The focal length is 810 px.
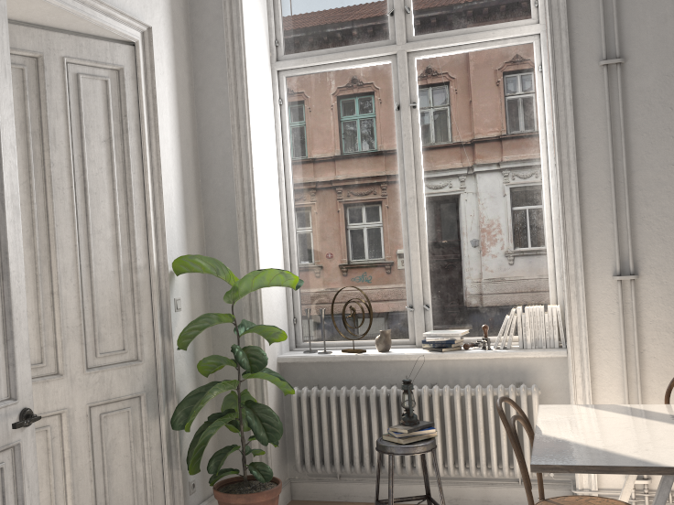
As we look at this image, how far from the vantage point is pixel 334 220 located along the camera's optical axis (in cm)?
542

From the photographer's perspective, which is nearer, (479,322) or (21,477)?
(21,477)

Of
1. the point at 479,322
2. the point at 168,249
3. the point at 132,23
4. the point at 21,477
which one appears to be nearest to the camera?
the point at 21,477

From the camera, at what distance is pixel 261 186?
514 centimetres

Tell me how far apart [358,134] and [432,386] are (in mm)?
1702

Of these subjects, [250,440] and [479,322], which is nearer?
[250,440]

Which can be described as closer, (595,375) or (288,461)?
(595,375)

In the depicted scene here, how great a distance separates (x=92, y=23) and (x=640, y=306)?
322 centimetres

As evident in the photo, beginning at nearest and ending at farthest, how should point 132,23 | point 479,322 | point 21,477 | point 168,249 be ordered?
point 21,477 < point 132,23 < point 168,249 < point 479,322

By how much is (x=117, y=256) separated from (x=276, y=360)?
4.52 ft

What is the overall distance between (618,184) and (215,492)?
109 inches

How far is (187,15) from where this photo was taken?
5095mm

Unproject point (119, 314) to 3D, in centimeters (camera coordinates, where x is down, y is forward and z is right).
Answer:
(33, 429, -116)

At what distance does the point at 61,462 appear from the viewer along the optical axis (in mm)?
3967

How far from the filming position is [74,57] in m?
4.13

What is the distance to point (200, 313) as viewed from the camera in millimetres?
5000

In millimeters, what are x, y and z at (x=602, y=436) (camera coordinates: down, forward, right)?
(743, 3325, 1066)

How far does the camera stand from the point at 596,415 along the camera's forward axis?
146 inches

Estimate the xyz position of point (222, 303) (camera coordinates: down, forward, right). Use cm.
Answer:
(32, 510, -73)

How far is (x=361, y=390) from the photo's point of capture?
497 centimetres

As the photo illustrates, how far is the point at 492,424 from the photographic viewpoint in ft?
15.6

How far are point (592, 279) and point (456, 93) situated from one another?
1485 millimetres

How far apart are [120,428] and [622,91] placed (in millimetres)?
3224
